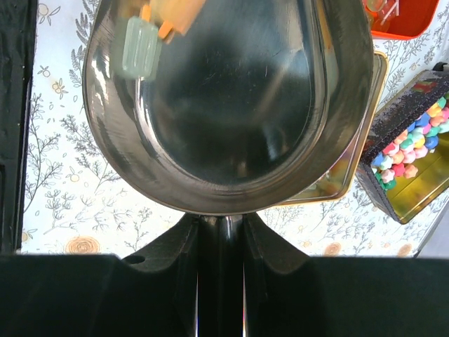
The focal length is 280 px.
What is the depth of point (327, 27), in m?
0.125
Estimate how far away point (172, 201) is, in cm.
10.9
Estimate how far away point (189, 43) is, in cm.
13.1
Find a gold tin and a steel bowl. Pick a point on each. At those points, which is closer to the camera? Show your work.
Gold tin: at (332, 186), depth ≈ 38.0 cm
Steel bowl: at (251, 108), depth ≈ 13.3 cm
Depths: 13.3 < 38.0
Closer to the camera: steel bowl
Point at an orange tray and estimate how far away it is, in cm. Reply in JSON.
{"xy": [417, 13], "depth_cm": 29.9}
